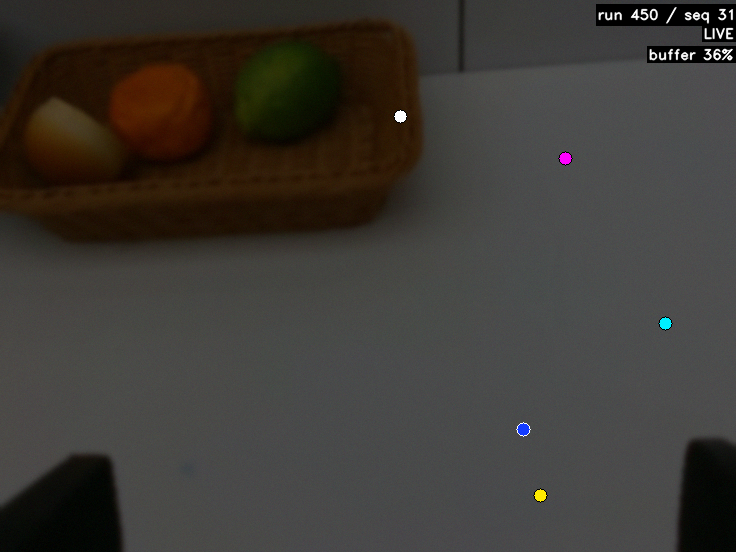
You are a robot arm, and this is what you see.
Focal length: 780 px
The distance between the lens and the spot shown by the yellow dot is 394 mm.
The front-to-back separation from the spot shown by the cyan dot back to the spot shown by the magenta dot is 126 mm.
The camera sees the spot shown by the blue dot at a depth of 422 mm.
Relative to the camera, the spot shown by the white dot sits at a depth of 547 mm.
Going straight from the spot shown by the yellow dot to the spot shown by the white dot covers 277 mm.
